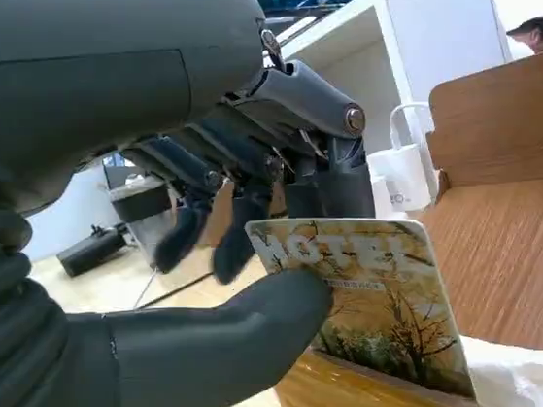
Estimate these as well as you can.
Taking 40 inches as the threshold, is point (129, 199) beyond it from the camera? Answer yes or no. No.
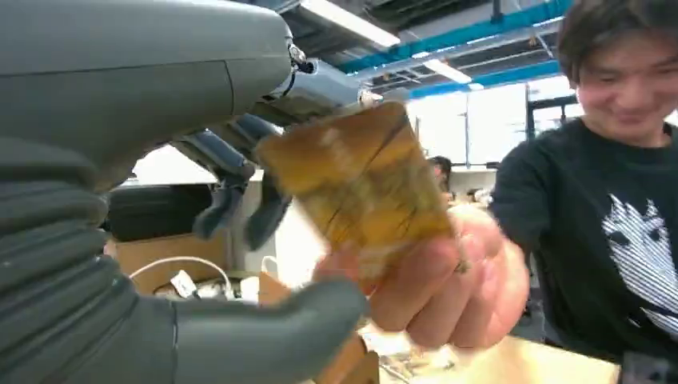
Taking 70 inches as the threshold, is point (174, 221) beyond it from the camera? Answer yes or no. No.
